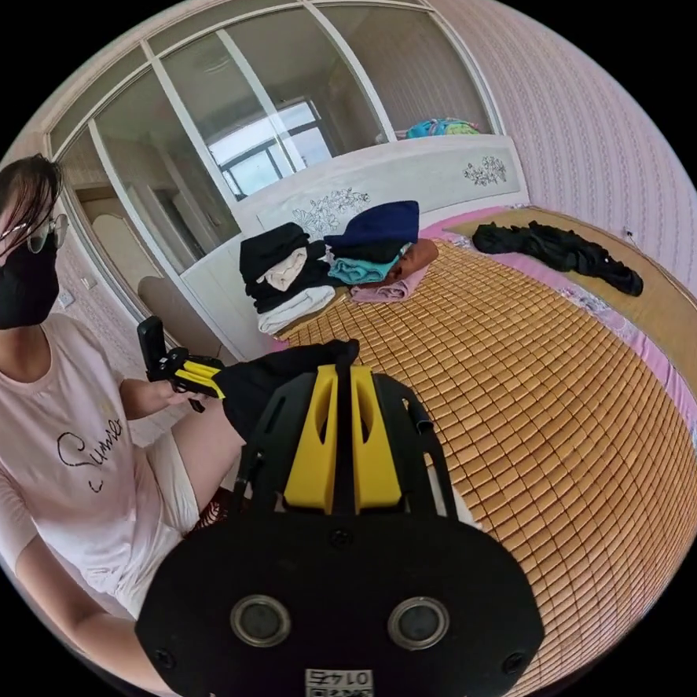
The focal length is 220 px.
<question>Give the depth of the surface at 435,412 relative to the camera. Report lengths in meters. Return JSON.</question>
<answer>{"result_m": 0.415}</answer>
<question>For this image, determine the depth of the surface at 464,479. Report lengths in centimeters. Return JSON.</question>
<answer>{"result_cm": 30.0}</answer>
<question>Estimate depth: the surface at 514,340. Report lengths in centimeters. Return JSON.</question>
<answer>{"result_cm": 46.2}</answer>
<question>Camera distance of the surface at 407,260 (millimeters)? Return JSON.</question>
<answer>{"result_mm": 695}</answer>
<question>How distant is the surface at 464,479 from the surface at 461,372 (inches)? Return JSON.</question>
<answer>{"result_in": 9.2}</answer>
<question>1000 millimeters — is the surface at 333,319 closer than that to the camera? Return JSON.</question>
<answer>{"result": true}</answer>
